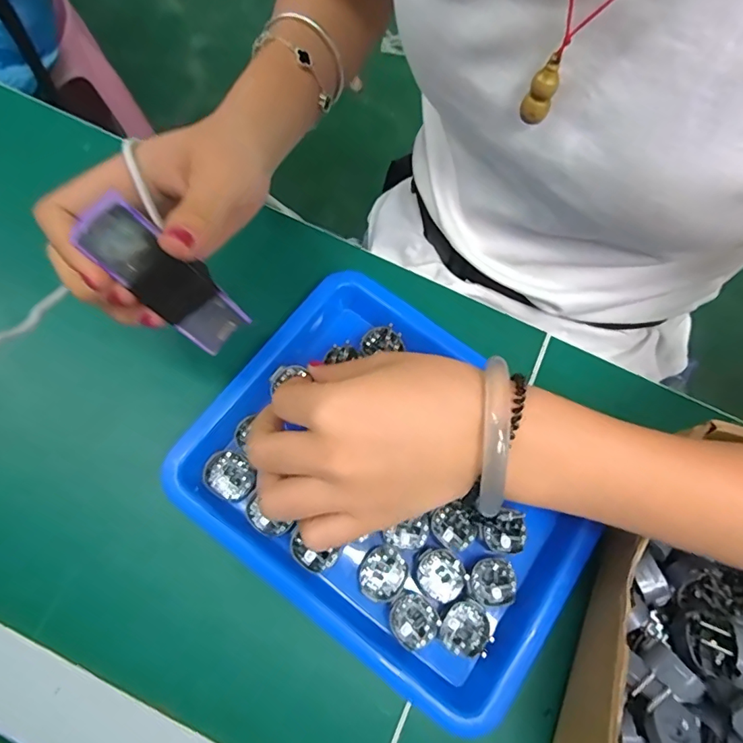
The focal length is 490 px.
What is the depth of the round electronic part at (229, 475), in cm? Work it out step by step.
Endpoints: (202, 475), (256, 475)
Physical span ≈ 3.0 cm
Apparent span = 256 - 202 = 54 px
Distance = focal length * physical span / apparent span = 490 * 3.0 / 54 = 27.2 cm
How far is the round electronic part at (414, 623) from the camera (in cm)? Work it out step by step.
Endpoints: (412, 591), (412, 650)
Physical span ≈ 3.2 cm
Apparent span = 650 - 591 = 59 px
Distance = focal length * physical span / apparent span = 490 * 3.2 / 59 = 26.6 cm
